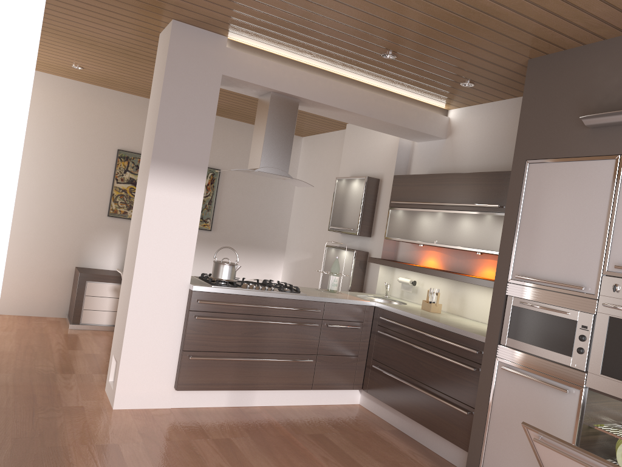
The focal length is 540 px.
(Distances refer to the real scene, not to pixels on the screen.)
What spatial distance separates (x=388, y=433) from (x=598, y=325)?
6.09 feet

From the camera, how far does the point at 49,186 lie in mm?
6043

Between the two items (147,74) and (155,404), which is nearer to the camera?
(155,404)

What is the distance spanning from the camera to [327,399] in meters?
4.50

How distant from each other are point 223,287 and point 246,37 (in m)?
1.80

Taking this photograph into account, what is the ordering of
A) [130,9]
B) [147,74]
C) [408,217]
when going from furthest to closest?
[147,74]
[408,217]
[130,9]

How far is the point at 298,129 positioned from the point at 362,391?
3.61 meters

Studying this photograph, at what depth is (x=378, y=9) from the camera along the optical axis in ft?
9.95

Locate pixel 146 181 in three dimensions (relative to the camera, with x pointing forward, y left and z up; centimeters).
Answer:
(374, 115, 36)

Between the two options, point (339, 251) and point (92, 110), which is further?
point (92, 110)

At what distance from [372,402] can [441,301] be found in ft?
3.41

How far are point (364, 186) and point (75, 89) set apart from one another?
3486 mm

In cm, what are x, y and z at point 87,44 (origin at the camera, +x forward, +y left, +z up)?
(459, 191, 161)

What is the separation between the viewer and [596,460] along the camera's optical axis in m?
2.26

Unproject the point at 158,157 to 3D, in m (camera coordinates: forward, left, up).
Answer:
(3.71, 1.05, 0.52)

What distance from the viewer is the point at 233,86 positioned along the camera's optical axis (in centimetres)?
416

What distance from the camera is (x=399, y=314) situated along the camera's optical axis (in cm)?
426

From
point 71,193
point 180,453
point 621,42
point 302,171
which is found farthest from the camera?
point 302,171

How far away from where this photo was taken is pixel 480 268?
4337 millimetres

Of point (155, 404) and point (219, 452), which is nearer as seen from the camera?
point (219, 452)

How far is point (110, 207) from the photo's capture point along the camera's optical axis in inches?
250

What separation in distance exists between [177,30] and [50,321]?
3.80 metres

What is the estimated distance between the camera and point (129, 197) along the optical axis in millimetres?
6443
